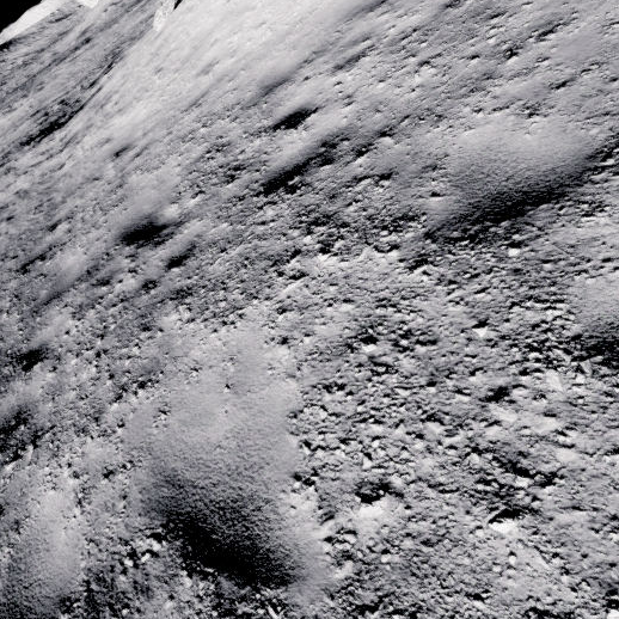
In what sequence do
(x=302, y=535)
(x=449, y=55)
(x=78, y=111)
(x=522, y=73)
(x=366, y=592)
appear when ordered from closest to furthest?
(x=366, y=592) < (x=302, y=535) < (x=522, y=73) < (x=449, y=55) < (x=78, y=111)

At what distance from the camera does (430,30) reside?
12.4 feet

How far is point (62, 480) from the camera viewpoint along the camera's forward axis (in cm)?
302

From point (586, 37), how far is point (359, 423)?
3.06 m

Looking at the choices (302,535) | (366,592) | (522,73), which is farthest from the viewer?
(522,73)

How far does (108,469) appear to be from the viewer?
9.28 feet

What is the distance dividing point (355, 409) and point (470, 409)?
60 cm

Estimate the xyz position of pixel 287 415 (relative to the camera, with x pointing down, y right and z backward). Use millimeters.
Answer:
(637, -126, -2268)

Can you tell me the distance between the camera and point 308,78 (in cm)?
475

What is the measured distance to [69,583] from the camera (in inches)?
96.4

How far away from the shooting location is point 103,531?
254 cm

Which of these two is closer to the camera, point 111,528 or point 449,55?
point 111,528

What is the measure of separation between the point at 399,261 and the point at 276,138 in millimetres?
2705

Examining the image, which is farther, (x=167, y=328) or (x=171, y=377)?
(x=167, y=328)

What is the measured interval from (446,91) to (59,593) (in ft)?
14.9

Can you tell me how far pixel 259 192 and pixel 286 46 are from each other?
10.3 ft

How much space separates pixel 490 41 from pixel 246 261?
2.73 metres

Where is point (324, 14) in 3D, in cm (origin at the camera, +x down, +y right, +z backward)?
(-408, 23, -553)

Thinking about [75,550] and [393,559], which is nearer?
[393,559]

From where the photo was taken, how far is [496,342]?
1.85m

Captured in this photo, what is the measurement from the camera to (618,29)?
2514 millimetres

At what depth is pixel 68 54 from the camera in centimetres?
3255

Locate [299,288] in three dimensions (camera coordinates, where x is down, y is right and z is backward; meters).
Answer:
(-0.14, -0.06, -2.79)
